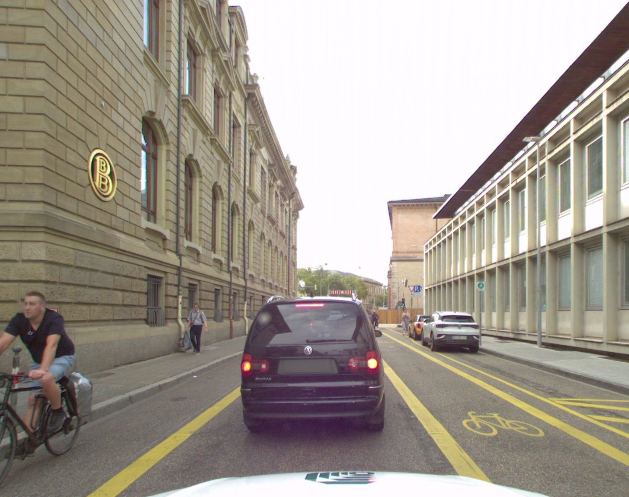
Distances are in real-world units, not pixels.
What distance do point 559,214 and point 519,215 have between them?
13.2 ft

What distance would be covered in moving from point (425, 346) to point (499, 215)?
9.16m

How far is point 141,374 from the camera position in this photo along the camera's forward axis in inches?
385

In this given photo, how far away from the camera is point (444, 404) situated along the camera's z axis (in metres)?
6.68

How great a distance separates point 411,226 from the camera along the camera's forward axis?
64902 mm

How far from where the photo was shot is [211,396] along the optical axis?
7885 mm

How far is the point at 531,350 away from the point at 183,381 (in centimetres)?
1249

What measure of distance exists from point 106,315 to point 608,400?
11.0 metres

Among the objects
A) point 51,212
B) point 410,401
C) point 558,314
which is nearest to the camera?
point 410,401

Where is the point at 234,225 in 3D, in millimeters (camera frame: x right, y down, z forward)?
(-4711, -1213, 25671)

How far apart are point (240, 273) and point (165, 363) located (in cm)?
1369

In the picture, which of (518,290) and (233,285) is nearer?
(518,290)

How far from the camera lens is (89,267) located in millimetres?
10003

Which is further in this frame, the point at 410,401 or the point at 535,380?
the point at 535,380

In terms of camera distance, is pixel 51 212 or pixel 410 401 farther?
pixel 51 212

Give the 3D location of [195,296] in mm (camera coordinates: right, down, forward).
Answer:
(-4956, 2051, 17806)

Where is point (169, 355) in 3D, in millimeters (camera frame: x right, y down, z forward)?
(-4805, 3530, 13969)

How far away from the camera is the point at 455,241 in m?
32.9

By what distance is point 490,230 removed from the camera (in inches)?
988

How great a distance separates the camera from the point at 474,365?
12043 millimetres

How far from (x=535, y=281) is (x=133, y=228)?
16.5m

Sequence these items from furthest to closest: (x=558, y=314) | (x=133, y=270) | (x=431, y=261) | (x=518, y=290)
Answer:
(x=431, y=261) → (x=518, y=290) → (x=558, y=314) → (x=133, y=270)

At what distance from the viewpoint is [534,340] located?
18.3m
